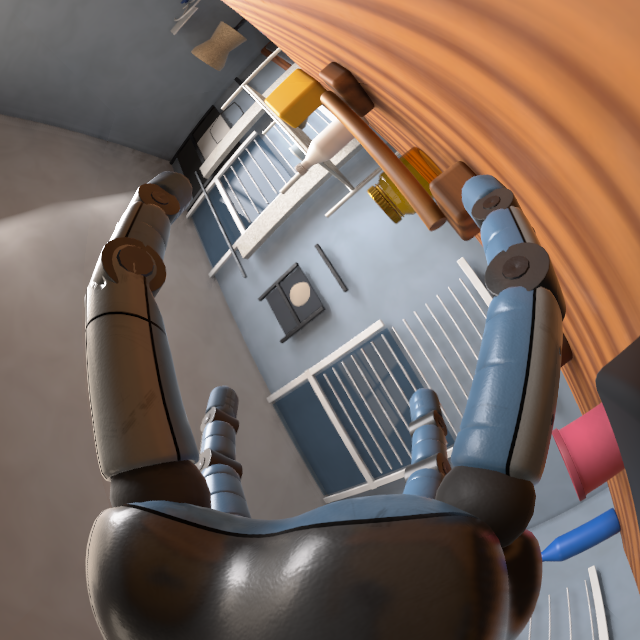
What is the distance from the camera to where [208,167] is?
2.669 meters

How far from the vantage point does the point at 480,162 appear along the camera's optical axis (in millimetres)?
217

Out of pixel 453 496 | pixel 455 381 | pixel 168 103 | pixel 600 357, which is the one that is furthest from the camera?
pixel 168 103

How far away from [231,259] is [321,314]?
1.093 metres

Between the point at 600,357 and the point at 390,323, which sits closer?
the point at 600,357

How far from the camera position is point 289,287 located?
2270mm

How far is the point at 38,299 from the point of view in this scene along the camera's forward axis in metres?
1.277

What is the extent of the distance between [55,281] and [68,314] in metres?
0.272

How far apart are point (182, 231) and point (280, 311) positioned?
146.3 cm

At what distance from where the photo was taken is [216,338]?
2.356m

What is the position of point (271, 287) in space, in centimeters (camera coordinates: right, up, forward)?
(-37.9, 25.4, 234.0)

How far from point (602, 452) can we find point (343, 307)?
192.2cm

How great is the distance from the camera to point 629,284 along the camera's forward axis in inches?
3.97

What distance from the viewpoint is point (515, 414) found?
4.2 cm

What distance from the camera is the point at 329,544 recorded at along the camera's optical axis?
2.5 centimetres

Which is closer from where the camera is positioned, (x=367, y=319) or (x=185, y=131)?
(x=367, y=319)

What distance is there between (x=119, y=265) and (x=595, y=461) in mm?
410

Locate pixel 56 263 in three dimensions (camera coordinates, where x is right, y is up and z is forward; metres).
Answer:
(-1.790, 0.384, 1.485)

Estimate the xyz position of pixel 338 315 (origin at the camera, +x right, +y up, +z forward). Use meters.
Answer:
(0.130, 0.032, 2.127)

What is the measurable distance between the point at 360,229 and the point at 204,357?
57.76 inches

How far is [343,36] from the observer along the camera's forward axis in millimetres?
208

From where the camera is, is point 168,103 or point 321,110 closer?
point 321,110

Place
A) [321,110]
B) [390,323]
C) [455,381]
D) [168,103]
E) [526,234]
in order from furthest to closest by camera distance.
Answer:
[168,103] > [321,110] > [390,323] > [455,381] > [526,234]
